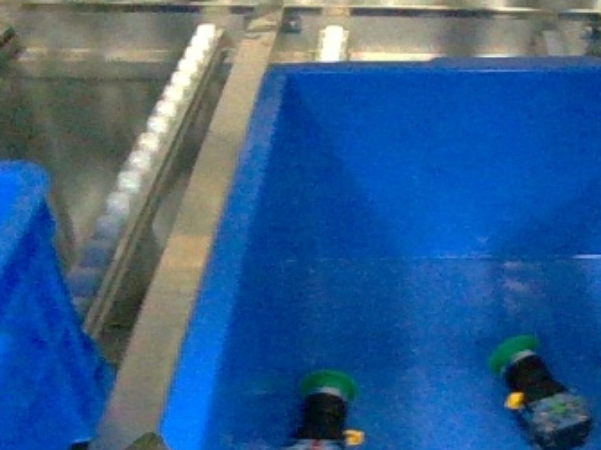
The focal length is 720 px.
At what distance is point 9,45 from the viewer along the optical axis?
1.027 metres

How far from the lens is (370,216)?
0.609 meters

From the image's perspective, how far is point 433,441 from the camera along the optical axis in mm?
460

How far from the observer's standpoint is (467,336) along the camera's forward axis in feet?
1.778

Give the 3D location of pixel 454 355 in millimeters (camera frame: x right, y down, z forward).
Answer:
(117, 99, 527)

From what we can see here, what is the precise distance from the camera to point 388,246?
2.047 feet

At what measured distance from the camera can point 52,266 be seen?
43.5 cm

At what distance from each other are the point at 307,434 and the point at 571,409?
0.566ft

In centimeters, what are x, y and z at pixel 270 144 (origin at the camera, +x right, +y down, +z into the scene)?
(-1.9, -5.2, 49.0)

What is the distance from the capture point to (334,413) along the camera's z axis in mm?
459

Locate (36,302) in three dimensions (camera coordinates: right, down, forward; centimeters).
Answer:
(-14.4, 4.4, 41.3)

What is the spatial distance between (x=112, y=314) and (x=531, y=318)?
1.071 ft

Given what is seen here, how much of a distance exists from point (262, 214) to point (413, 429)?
0.177m

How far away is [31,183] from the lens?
1.422 feet

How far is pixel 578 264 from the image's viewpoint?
1.958ft
